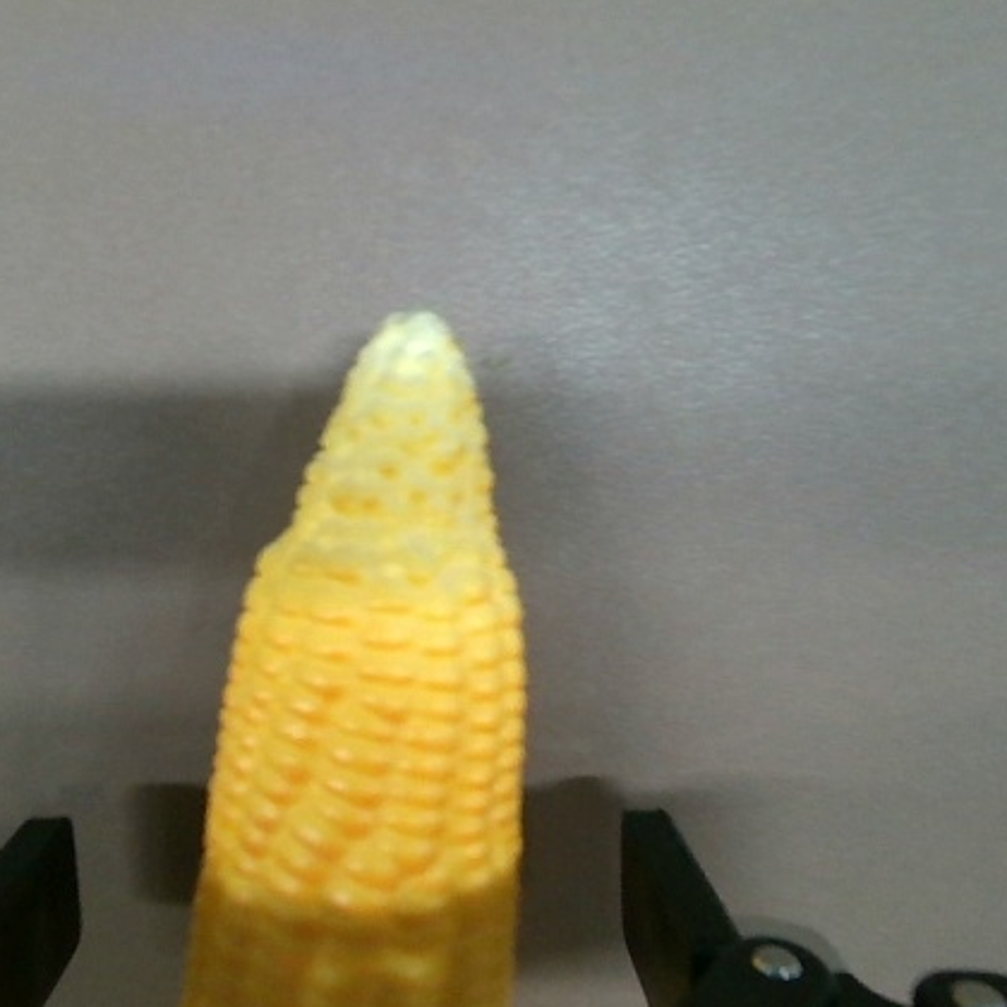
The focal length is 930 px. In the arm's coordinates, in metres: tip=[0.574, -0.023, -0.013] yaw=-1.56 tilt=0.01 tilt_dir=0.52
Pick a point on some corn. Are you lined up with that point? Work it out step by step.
Corn: pixel (356, 897)
Spot straight below the gripper: (352, 825)
Gap right in the image: about 0.003 m
Gap up in the image: about 0.014 m (as if seen from straight overhead; perspective puts the point's pixel below the landing spot)
Image right, in the arm's axes = (cos(yaw), sin(yaw)) = (cos(-1.56), sin(-1.56)) = (0.011, -1.000)
Image up, in the arm's axes = (-sin(yaw), cos(yaw)) = (1.000, 0.011)
Move = gap right * image right + gap up * image up = 0.003 * (0.011, -1.000) + 0.014 * (1.000, 0.011) = (0.014, -0.003) m
New position = tip + move = (0.574, -0.023) + (0.014, -0.003) = (0.588, -0.026) m
Distance to move = sqrt(0.014^2 + (-0.003)^2) = 0.014 m
Lined up (within 0.02 m)? 0.014 < 0.02, so yes
